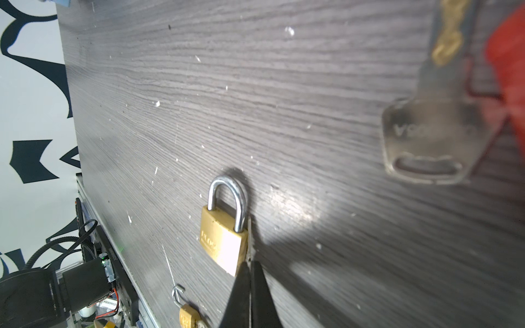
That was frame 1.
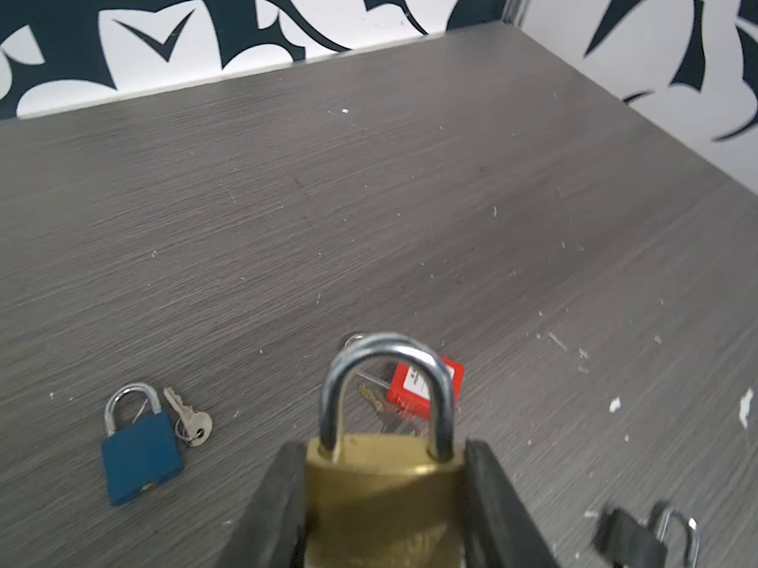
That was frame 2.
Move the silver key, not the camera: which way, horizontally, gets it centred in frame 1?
left

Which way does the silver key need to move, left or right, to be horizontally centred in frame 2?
right

